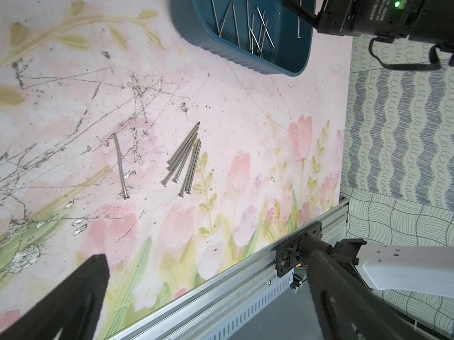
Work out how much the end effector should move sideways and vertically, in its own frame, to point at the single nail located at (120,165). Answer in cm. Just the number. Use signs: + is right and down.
-10.2, 4.4
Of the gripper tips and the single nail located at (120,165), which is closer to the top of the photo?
the single nail located at (120,165)
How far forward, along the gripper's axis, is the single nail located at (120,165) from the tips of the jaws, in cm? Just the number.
15.0
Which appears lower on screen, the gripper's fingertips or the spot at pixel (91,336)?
the spot at pixel (91,336)
